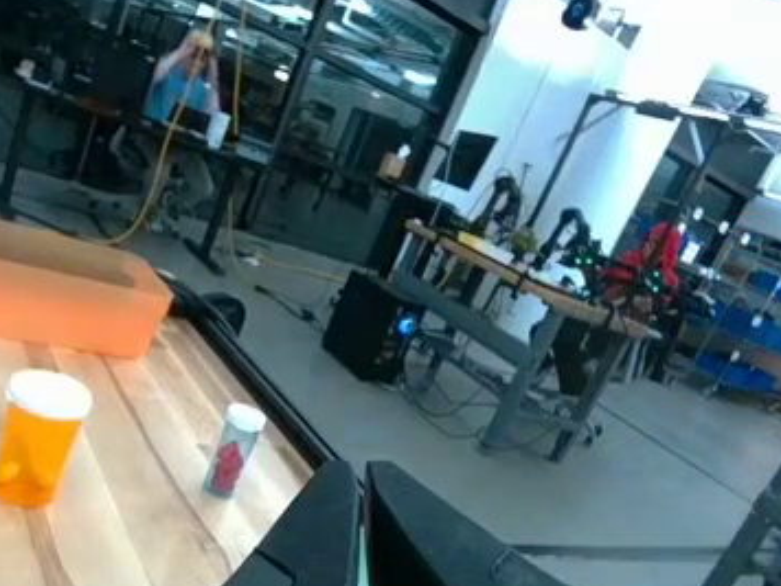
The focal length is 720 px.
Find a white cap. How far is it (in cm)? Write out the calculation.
Location: (49, 393)
Endpoints: (7, 386), (91, 403)
Apparent span = sqrt((91 - 7)^2 + (403 - 386)^2) = 86 px
True span ≈ 4.5 cm
Distance from the camera = focal length * true span / apparent span = 720 * 4.5 / 86 = 37.7 cm
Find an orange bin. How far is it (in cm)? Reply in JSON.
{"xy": [53, 290], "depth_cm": 59.3}
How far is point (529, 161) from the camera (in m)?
4.994
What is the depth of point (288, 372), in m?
3.443
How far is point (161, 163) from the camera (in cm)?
392.0
